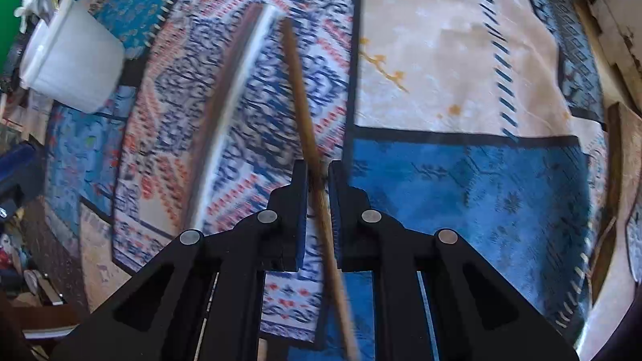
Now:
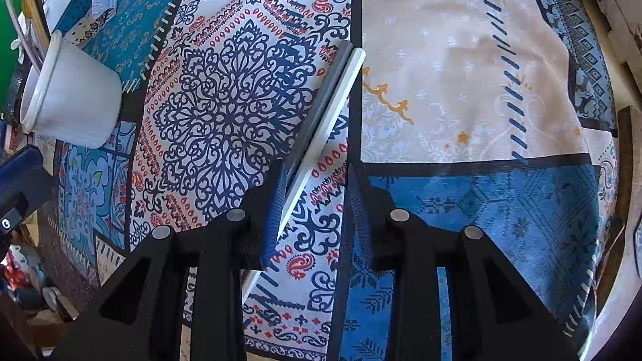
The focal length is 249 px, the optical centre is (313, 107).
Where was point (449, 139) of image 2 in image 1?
[441, 110]
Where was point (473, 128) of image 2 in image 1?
[465, 102]
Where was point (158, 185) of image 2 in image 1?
[152, 147]
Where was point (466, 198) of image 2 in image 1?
[458, 166]
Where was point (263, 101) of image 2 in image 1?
[266, 67]
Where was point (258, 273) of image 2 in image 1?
hidden
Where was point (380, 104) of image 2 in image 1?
[378, 73]
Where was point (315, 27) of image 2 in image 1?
[320, 3]
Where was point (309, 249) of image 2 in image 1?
hidden
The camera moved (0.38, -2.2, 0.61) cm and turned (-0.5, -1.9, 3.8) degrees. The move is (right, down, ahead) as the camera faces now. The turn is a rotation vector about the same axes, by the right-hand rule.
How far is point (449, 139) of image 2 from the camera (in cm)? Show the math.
In image 1: (441, 110)
Lens distortion: too large to triangulate
Depth ≈ 12.1 cm
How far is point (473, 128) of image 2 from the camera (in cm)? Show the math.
In image 1: (465, 102)
Lens distortion: too large to triangulate
Depth ≈ 11.9 cm
